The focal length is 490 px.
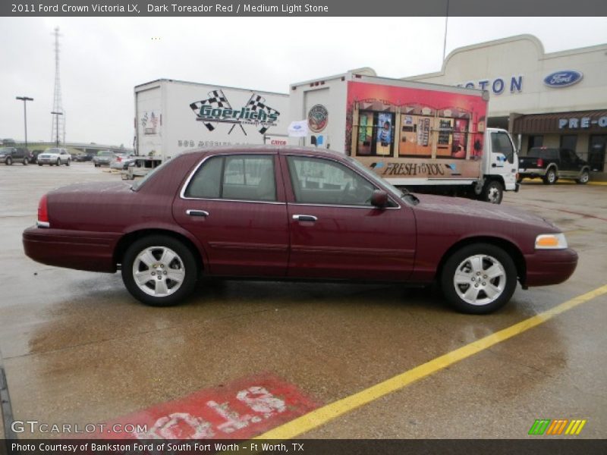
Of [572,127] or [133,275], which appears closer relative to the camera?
[133,275]

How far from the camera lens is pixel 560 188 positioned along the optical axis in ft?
74.2

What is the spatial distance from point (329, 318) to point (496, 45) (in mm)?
29167

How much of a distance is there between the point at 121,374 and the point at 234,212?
1730 millimetres

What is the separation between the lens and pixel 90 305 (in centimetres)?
469

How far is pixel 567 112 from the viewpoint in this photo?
26625 millimetres

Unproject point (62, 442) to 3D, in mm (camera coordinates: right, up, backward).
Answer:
(-1260, -1125, -2580)

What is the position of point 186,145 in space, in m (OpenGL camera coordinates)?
(-3.77, 2.62, -15.87)

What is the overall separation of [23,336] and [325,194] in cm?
278

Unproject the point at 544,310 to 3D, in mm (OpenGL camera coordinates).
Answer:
(2399, -827, -4910)

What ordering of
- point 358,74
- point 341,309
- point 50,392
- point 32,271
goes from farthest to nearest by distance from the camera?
point 358,74 → point 32,271 → point 341,309 → point 50,392

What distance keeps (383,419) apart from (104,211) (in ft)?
10.2

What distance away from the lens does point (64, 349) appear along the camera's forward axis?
3.69 metres

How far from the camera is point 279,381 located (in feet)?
10.8

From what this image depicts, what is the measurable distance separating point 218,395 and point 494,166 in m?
11.6

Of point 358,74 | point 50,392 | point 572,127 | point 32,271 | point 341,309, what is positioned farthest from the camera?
point 572,127

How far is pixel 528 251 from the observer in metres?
4.56

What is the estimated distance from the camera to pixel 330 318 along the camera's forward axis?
4512 mm

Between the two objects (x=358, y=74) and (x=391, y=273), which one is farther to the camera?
(x=358, y=74)

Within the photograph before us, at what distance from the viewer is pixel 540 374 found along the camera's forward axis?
11.5 feet

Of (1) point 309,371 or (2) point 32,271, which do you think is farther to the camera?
(2) point 32,271

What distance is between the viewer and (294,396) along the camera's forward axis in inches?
122

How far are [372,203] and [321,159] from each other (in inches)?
25.6
